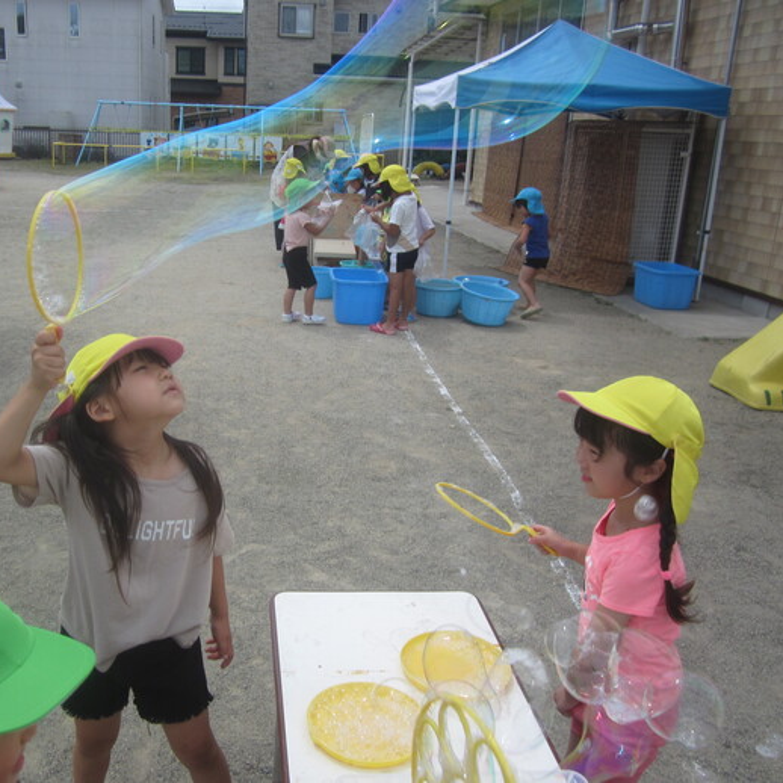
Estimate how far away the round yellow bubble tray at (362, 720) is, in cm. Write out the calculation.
Edges: (306, 712), (419, 712)
Actual size ≈ 25.8 cm
Apparent size = 419 − 306 = 113 px
Focal length ≈ 790 px
Distance = focal length × actual size ÷ apparent size = 790 × 25.8 ÷ 113 = 180.4 cm
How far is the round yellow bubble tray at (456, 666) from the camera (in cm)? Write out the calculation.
Edges: (400, 664), (510, 668)
Actual size ≈ 25.3 cm
Apparent size = √((510 − 400)² + (668 − 664)²) = 110 px
Distance = focal length × actual size ÷ apparent size = 790 × 25.3 ÷ 110 = 181.7 cm
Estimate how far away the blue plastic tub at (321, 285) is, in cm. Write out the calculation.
Edges: (322, 265), (323, 299)
Actual size ≈ 40.9 cm
Apparent size = √((323 − 322)² + (299 − 265)²) = 34 px
Distance = focal length × actual size ÷ apparent size = 790 × 40.9 ÷ 34 = 950.3 cm
